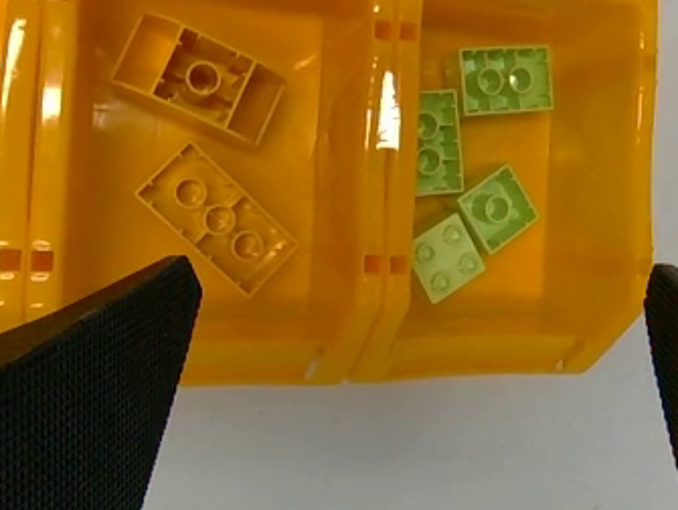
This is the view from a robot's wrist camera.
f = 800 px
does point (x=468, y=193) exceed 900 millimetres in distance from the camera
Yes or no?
no
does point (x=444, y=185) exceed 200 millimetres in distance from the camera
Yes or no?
yes
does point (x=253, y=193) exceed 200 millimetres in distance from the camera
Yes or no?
yes
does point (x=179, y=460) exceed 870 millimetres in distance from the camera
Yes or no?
no
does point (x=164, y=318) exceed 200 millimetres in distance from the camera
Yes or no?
no
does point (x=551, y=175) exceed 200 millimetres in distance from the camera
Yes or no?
yes
